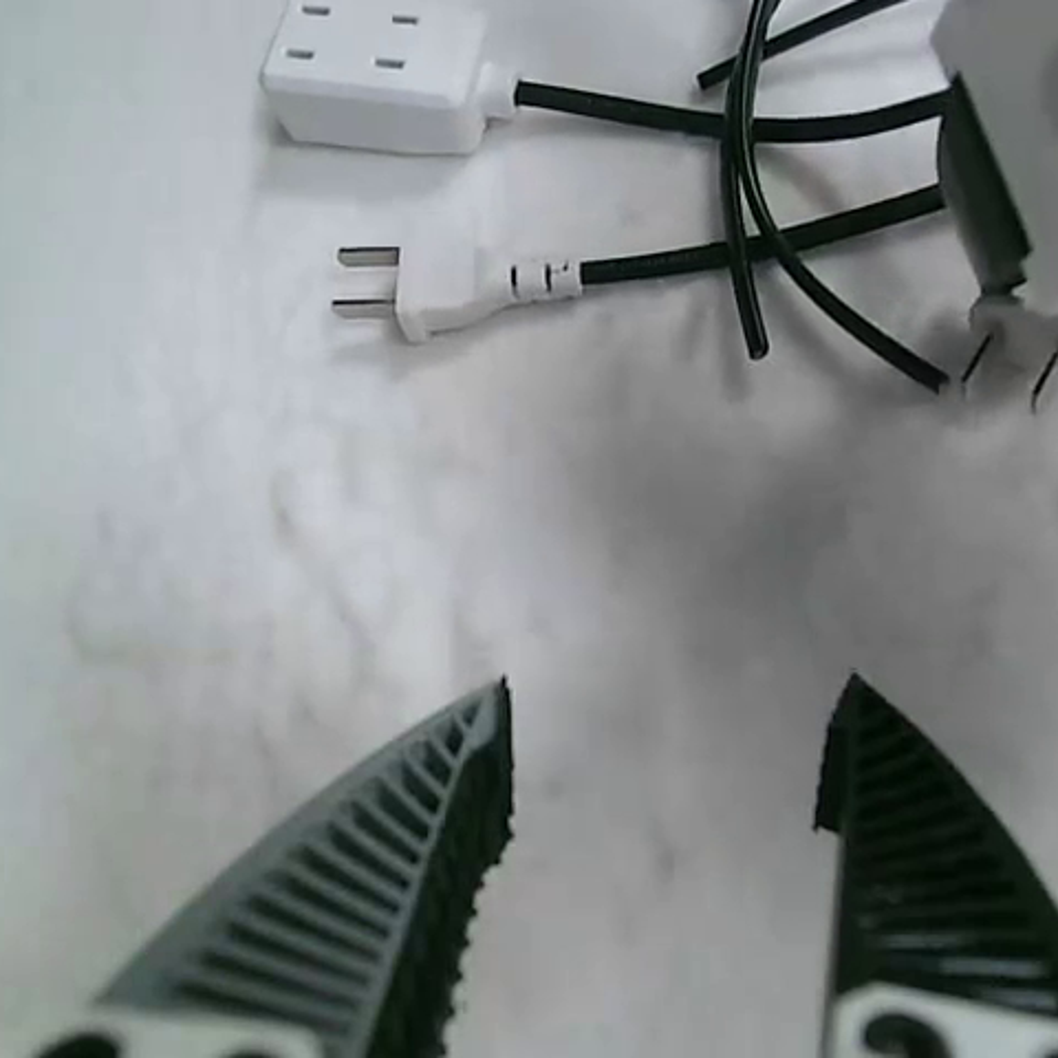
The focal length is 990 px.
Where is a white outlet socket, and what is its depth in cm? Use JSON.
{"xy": [373, 51], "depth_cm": 21.8}
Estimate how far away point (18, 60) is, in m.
0.273
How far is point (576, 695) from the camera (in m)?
0.184
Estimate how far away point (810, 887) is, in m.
0.165
